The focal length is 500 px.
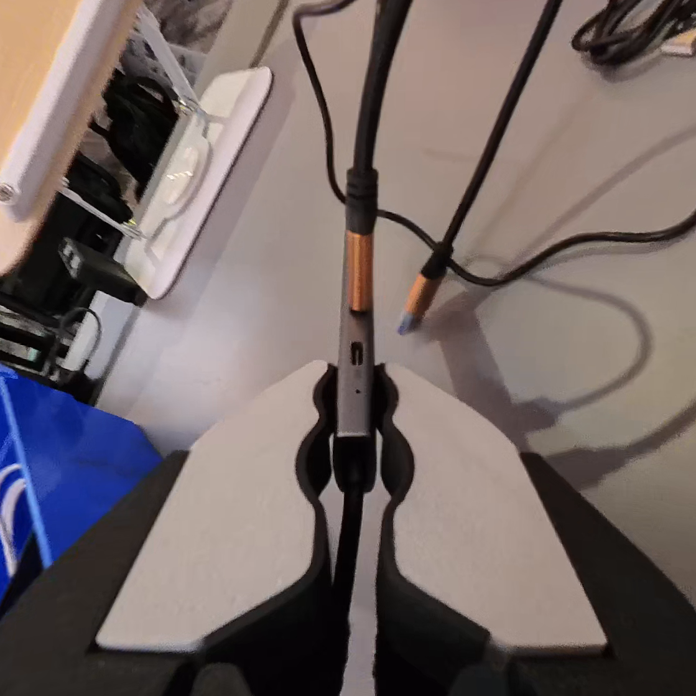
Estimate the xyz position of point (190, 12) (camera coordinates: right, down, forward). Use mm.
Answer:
(-1156, -2423, 4093)

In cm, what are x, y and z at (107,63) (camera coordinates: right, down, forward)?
(-16.6, -19.2, 38.1)

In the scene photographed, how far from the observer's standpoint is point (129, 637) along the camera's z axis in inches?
2.35

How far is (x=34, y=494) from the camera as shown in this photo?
0.649ft

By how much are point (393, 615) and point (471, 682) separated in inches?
0.62

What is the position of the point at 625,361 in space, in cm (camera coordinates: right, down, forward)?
(8.7, 0.6, 15.6)

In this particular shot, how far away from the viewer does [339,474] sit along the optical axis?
0.10m

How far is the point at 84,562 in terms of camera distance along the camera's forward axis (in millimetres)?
71

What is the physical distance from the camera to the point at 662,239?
0.16m

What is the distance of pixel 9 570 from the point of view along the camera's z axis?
366mm

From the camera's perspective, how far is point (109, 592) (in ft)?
0.22

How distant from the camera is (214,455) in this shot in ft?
0.30

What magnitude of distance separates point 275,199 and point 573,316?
10.13 inches

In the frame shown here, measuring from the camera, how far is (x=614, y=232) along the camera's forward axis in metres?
0.18
